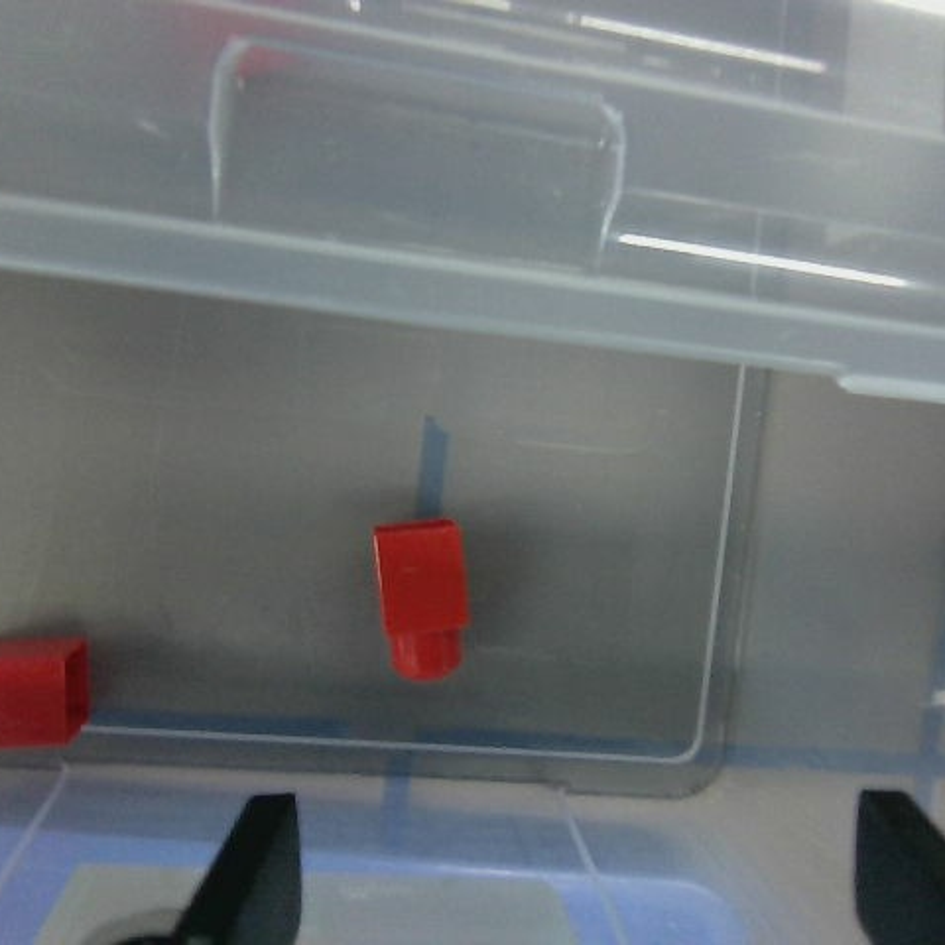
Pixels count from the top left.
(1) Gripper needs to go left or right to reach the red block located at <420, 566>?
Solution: Left
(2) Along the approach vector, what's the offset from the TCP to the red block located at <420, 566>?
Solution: Approx. 16.9 cm
